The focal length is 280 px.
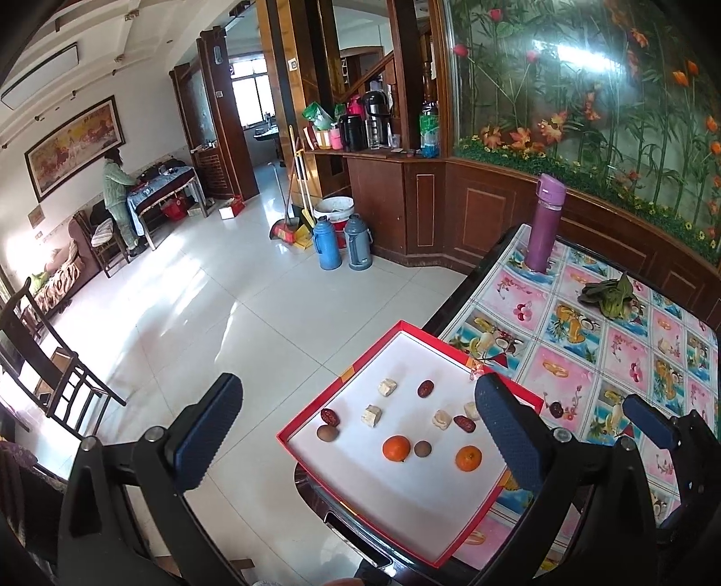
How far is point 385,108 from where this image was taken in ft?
4.86

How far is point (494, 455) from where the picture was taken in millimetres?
283

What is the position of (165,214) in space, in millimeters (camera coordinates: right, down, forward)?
(-2775, -1196, 3178)

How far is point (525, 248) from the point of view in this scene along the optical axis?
61.3 cm

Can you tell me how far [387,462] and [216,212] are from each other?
367.9 centimetres

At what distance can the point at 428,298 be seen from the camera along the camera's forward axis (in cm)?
158.0

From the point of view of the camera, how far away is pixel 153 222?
10.241ft

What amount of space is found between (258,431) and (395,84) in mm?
1941

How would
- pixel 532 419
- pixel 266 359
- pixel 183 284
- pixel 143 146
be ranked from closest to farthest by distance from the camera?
pixel 532 419 → pixel 266 359 → pixel 183 284 → pixel 143 146

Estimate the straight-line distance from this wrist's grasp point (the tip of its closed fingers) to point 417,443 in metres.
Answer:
0.24

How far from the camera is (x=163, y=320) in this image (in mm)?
1711

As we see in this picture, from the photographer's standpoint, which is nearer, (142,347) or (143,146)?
(142,347)

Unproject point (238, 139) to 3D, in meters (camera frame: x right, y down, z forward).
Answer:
(-1.511, -1.992, 2.863)

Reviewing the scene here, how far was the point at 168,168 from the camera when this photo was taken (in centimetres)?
278.5

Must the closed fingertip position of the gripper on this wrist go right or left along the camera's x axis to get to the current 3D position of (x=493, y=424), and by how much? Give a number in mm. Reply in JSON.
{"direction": "right", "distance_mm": 51}

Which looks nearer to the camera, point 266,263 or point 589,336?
point 589,336

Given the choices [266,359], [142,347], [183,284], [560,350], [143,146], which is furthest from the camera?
[143,146]

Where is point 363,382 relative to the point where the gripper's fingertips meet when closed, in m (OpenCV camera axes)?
(0.009, 0.089, 0.262)

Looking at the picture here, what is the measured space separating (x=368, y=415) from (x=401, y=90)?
5.166ft

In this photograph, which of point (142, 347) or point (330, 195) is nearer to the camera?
point (142, 347)

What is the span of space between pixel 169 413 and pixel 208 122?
145.37 inches

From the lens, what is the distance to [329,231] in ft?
5.68

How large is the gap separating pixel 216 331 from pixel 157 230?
2.73m

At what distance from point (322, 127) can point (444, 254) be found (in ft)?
3.87

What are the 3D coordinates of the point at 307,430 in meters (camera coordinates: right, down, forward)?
(-0.069, 0.182, 0.344)

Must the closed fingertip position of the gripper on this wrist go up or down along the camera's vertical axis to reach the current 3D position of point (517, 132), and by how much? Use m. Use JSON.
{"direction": "up", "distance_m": 0.846}

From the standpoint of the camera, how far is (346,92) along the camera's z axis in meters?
1.64
